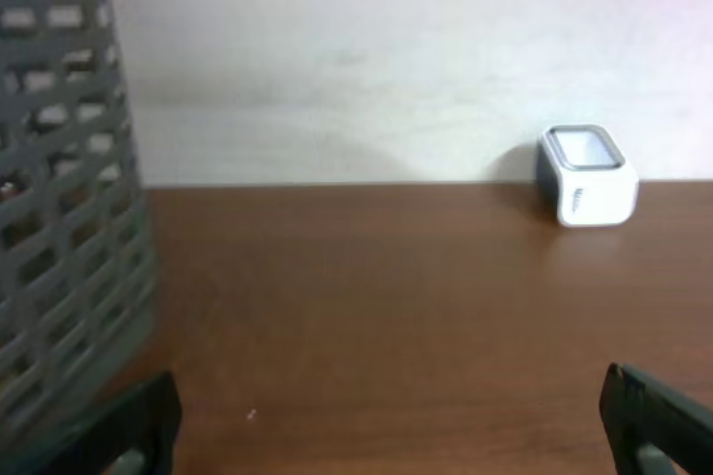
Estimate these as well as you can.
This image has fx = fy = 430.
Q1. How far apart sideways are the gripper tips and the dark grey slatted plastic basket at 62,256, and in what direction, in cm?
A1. left by 18.6

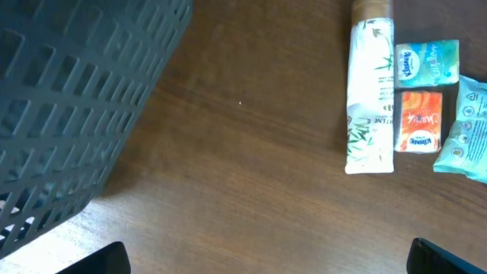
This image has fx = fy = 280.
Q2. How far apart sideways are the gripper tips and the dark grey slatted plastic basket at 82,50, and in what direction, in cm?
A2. left by 13.3

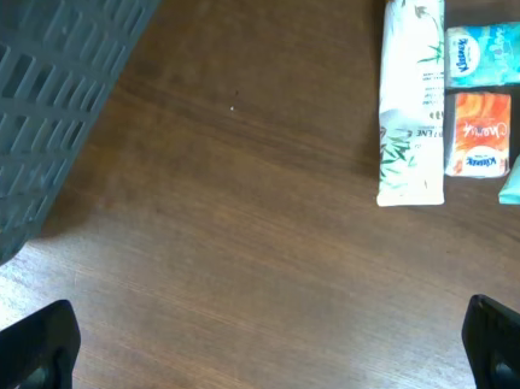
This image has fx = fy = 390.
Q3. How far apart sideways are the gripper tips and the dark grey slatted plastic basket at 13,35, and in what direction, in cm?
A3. left by 13.3

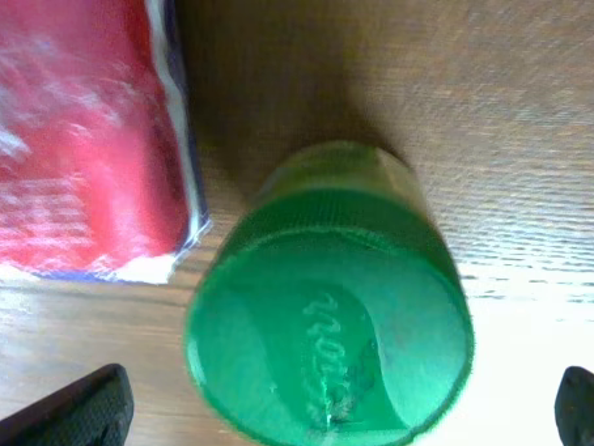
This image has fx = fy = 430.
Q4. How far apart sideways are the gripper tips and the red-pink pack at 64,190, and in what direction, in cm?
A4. left by 7.0

